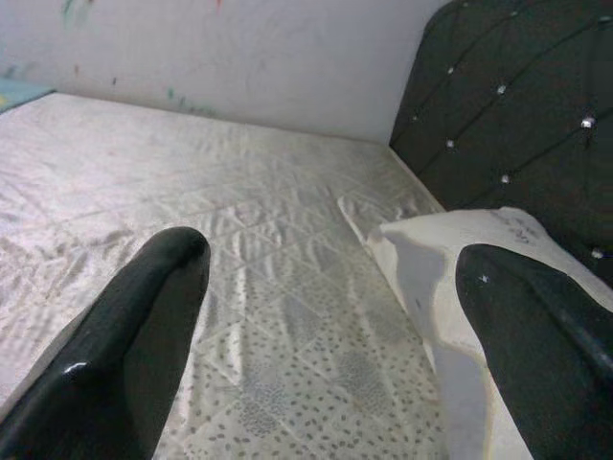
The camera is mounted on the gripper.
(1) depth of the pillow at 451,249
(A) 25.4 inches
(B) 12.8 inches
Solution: (A)
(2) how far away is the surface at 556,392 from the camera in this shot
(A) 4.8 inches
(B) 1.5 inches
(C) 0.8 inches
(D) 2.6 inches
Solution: (D)
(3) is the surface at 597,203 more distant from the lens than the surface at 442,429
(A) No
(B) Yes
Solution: (B)
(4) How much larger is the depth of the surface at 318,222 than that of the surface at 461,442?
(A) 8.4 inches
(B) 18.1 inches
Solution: (B)
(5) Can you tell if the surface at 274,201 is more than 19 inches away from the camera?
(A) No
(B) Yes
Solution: (B)
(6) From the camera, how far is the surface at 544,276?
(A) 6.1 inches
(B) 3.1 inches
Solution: (B)
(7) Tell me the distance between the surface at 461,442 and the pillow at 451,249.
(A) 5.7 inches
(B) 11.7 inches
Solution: (B)
